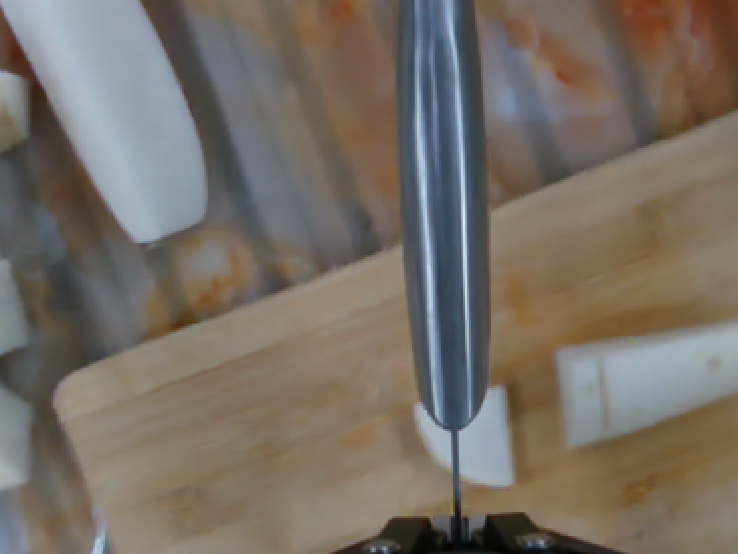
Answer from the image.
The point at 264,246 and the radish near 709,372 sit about 7.2 inches from each other.
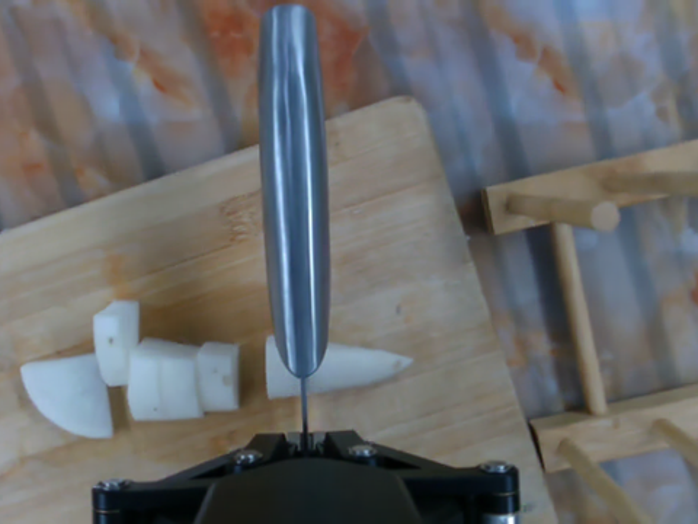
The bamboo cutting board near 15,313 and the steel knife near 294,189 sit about 7.7 inches from each other.
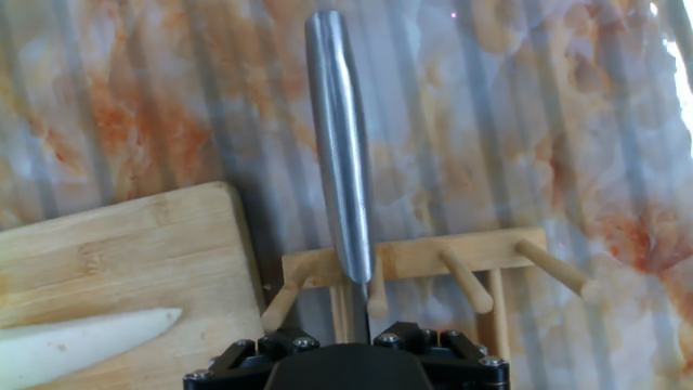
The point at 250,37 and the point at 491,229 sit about 7.4 inches from each other.
